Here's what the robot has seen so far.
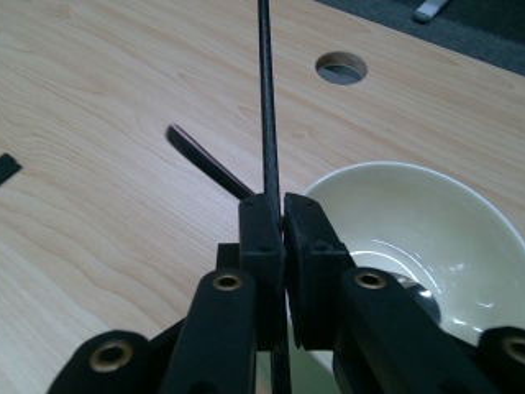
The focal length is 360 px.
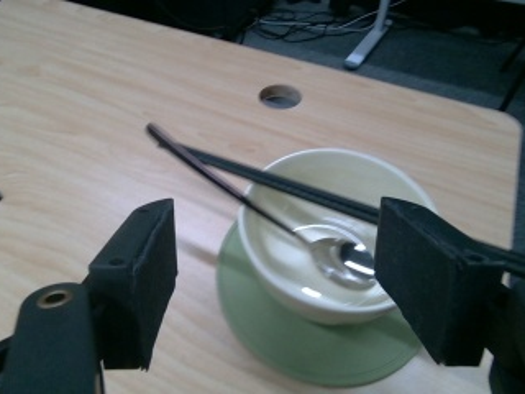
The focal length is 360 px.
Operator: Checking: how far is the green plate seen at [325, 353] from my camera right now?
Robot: around 23.3cm
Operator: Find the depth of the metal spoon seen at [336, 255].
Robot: around 25.4cm
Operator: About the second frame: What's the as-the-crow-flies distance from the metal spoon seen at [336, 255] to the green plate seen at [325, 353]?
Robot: around 6.5cm
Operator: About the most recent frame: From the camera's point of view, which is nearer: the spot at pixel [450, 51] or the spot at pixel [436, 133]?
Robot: the spot at pixel [436, 133]
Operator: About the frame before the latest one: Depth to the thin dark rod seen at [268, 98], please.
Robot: around 12.7cm
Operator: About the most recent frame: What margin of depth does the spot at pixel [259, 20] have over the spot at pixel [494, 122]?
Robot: around 150.5cm
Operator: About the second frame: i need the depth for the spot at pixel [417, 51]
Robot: around 172.9cm
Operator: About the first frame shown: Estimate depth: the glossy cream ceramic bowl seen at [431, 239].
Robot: around 21.2cm
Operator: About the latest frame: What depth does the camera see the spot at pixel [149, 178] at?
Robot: around 33.2cm
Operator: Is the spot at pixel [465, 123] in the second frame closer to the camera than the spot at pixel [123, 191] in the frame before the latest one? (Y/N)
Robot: N
